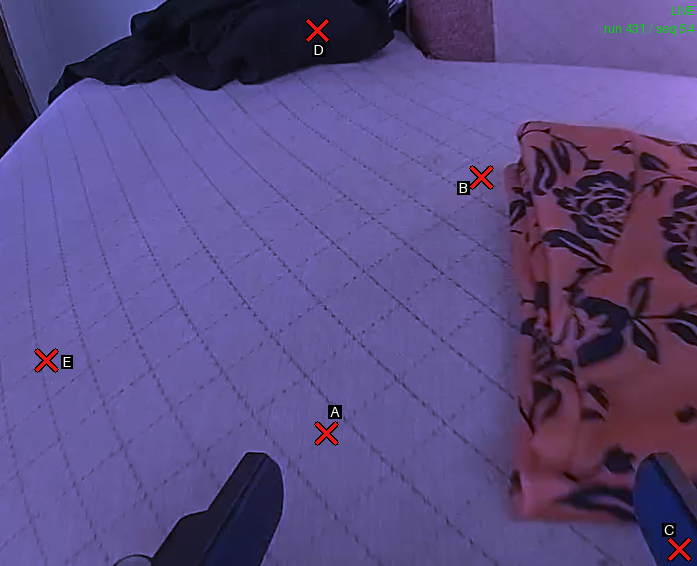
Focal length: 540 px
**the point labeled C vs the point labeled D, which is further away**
In this photo, of the point labeled C and the point labeled D, the more distant one is the point labeled D.

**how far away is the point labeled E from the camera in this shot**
In camera coordinates, the point labeled E has a depth of 12.4 inches.

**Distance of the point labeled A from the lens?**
Along the camera's viewing axis, the point labeled A is 9.8 inches out.

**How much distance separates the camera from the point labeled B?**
The point labeled B appears at a camera distance of 15.3 inches.

